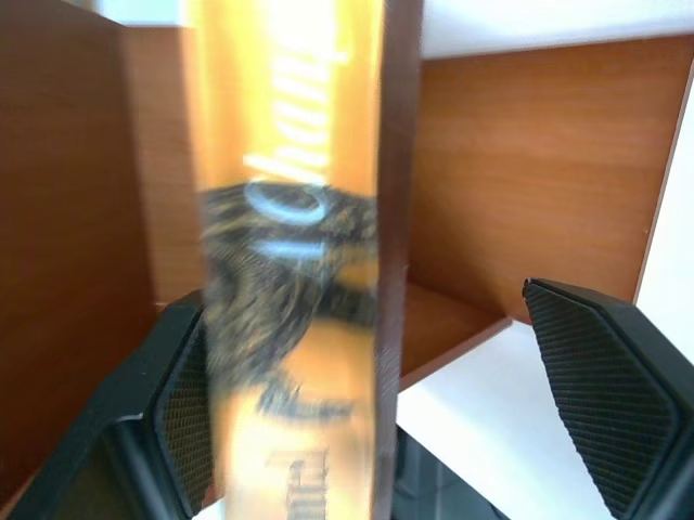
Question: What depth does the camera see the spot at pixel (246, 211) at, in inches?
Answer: Approx. 2.5in

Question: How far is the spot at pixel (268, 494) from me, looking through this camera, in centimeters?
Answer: Approx. 6.9cm

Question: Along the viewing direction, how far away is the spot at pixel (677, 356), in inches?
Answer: Approx. 2.6in

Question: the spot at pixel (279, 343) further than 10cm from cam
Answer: No

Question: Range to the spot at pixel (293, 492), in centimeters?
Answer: Approx. 6.9cm

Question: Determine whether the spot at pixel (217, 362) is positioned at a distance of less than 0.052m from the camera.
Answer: No

